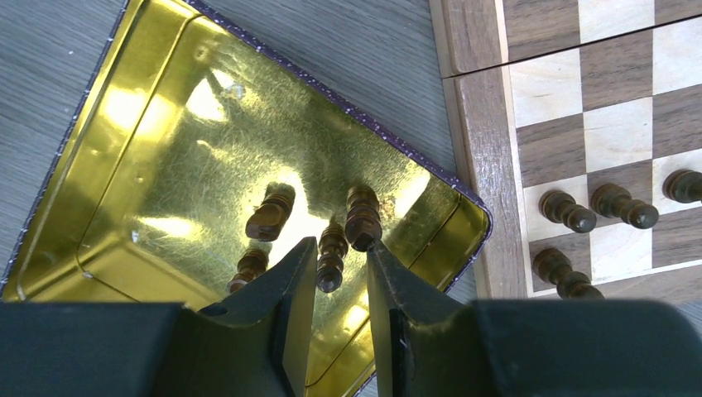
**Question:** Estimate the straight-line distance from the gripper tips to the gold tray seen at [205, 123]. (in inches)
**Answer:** around 3.9 inches

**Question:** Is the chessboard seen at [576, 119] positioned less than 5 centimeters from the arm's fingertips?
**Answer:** no

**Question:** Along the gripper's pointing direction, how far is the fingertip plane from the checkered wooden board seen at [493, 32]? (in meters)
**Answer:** around 0.073 meters

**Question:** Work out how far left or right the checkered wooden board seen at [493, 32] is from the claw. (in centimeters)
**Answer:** right by 6.7 centimeters

